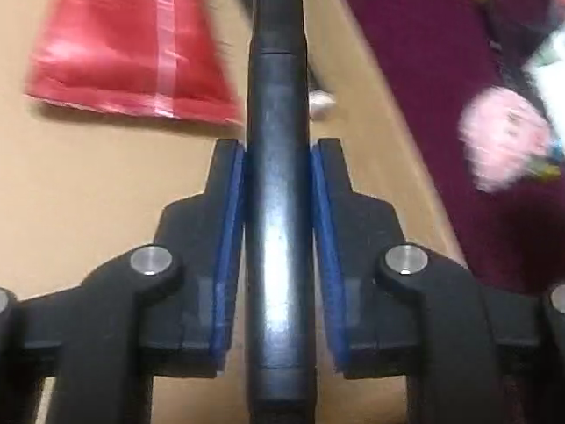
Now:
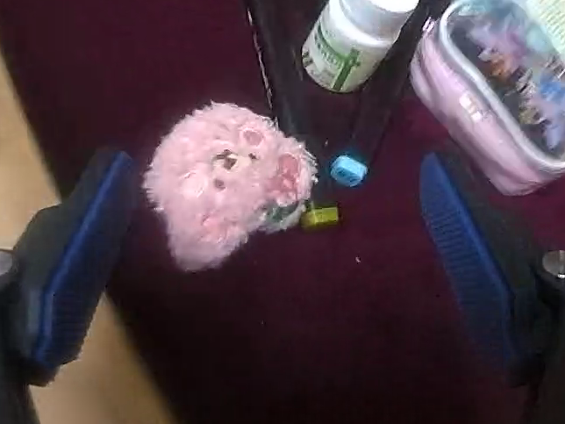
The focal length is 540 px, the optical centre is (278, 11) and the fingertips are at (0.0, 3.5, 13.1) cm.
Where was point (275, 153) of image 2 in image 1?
[534, 122]
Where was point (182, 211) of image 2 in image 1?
[486, 145]
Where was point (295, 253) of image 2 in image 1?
[535, 192]
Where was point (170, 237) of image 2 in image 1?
[477, 163]
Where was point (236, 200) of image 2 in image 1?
[517, 145]
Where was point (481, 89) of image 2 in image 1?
out of view
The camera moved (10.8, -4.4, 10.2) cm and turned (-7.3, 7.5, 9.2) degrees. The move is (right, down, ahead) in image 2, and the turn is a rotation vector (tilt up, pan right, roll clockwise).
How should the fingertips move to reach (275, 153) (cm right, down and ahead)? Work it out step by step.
Match in image 1: (534, 122)
Lens distortion: too large to triangulate
Depth ~ 18.2 cm
Right of the camera = (x - centre x) * depth / focal length = (275 - 278) * 18.2 / 540 = -0.1 cm
Down from the camera = (y - centre y) * depth / focal length = (153 - 11) * 18.2 / 540 = 4.8 cm
From the fingertips = (right, down, depth) - fingertips = (-0.1, 4.8, 18.2) - (0.0, 3.5, 13.1) = (-0.1, 1.3, 5.1) cm
Is that point where the fingertips would close? no
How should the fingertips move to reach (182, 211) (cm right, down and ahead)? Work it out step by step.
Match in image 1: (486, 145)
Lens distortion: too large to triangulate
Depth ~ 16.1 cm
Right of the camera ~ -3.1 cm
Down from the camera ~ 6.3 cm
From the fingertips = (right, down, depth) - fingertips = (-3.1, 6.3, 16.1) - (0.0, 3.5, 13.1) = (-3.1, 2.8, 3.0) cm
Is that point where the fingertips would close? no
